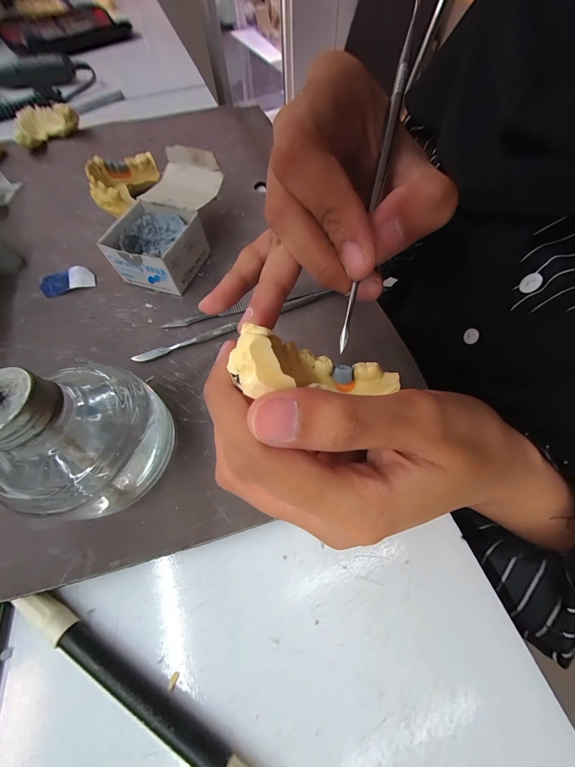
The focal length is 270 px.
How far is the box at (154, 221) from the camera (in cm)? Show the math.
Edges: (215, 157), (123, 280)
Actual size ≈ 12.3 cm
Size in pixels = √((215 − 123)² + (280 − 157)²) = 154 px
Distance from the camera = focal length × actual size ÷ size in pixels = 270 × 12.3 ÷ 154 = 21.6 cm
